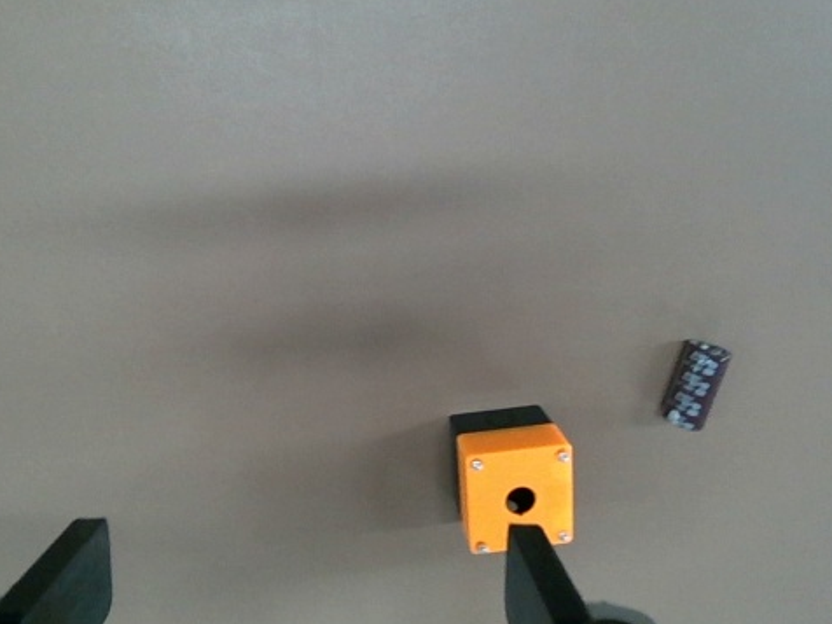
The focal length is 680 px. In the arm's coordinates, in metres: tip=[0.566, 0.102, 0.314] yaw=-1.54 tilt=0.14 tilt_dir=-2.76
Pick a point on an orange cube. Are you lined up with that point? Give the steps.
Orange cube: pixel (514, 485)
Where the gripper would land: (317, 270)
Error right in the picture ≈ 0.130 m
Error up in the picture ≈ -0.139 m
Picture right, in the arm's axes = (cos(yaw), sin(yaw)) = (cos(-1.54), sin(-1.54)) = (0.031, -1.000)
Picture up, in the arm's axes = (-sin(yaw), cos(yaw)) = (1.000, 0.031)
Move = error right × picture right + error up × picture up = 0.130 × (0.031, -1.000) + (-0.139) × (1.000, 0.031) = (-0.135, -0.134) m
New position = tip + move = (0.566, 0.102) + (-0.135, -0.134) = (0.431, -0.032) m
Length of the move = √((-0.135)² + (-0.134)²) = 0.190 m
Lined up (within 0.02 m)? 0.190 ≥ 0.02, so no
